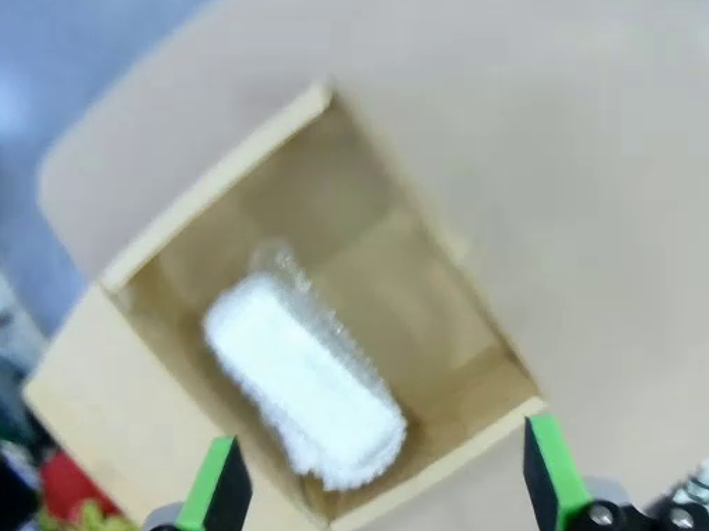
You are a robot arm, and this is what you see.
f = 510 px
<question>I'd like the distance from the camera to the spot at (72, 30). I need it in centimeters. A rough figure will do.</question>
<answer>120 centimeters</answer>
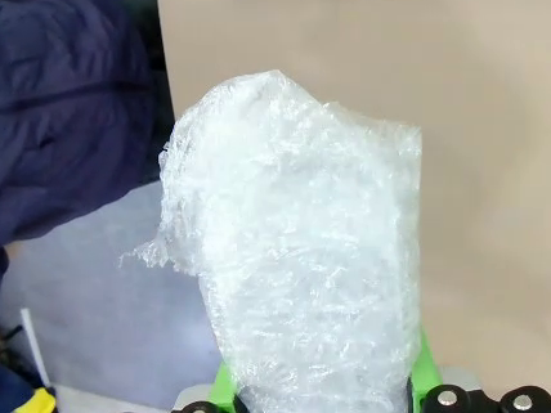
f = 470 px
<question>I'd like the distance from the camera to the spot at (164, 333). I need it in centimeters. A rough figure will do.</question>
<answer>202 centimeters</answer>
